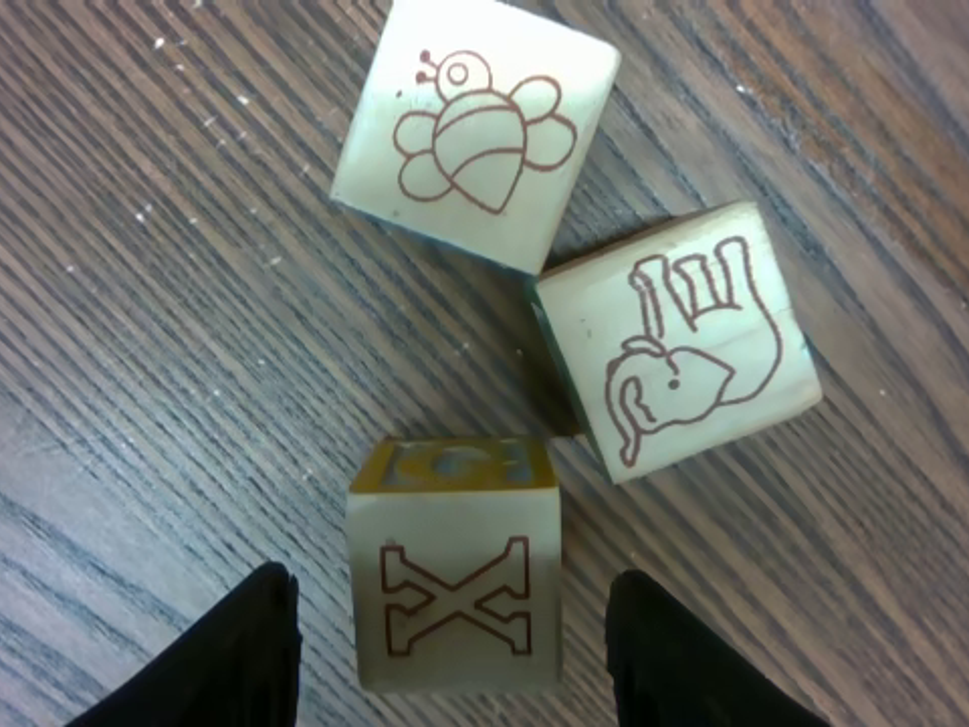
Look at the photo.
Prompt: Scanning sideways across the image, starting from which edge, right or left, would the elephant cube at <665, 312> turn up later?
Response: left

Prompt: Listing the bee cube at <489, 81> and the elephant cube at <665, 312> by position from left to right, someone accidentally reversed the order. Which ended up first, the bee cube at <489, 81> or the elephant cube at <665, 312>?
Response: the elephant cube

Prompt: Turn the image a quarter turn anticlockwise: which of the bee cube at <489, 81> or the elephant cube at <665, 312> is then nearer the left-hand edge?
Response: the bee cube

